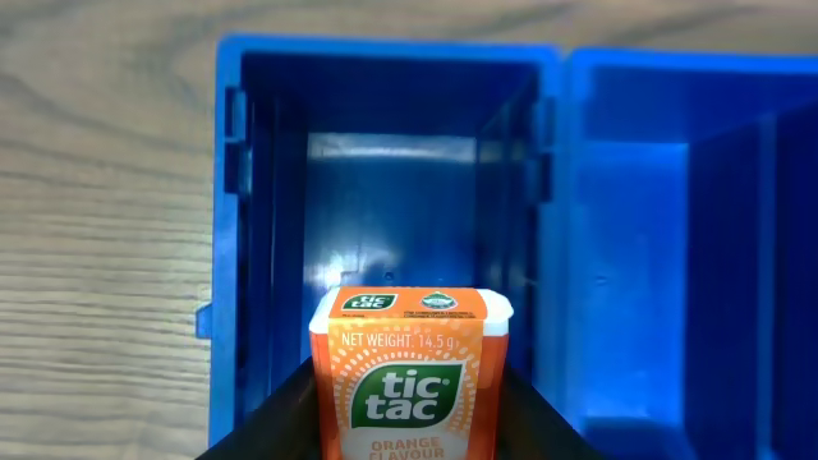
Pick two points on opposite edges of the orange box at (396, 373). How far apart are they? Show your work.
Physical span ≈ 3.3 cm
Opposite edges: (316, 373), (501, 373)
Span in pixels = 501 - 316 = 185 px
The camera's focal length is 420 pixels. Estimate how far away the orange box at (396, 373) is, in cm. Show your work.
Distance from the camera = focal length × physical span / span in pixels = 420 × 3.3 / 185 = 7.5 cm
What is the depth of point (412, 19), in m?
0.21
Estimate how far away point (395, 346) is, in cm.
7.1
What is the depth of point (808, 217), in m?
0.15
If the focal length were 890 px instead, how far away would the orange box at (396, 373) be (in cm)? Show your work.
Distance from the camera = focal length × physical span / span in pixels = 890 × 3.3 / 185 = 15.9 cm
